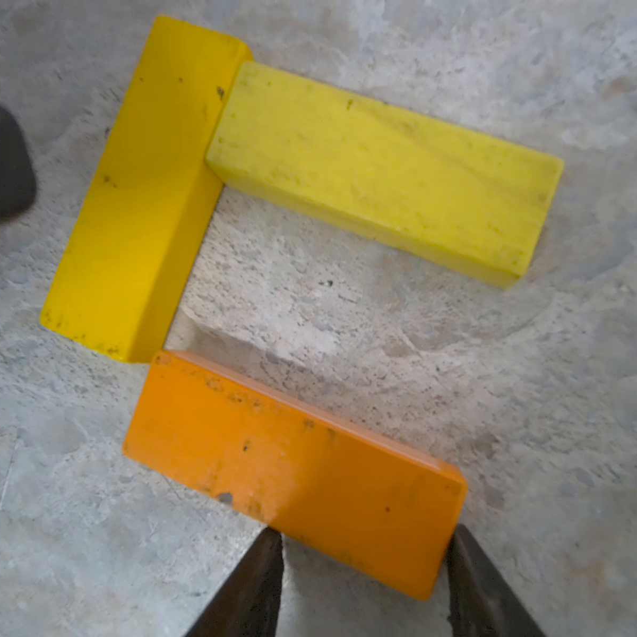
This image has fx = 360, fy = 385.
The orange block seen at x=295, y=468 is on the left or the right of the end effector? left
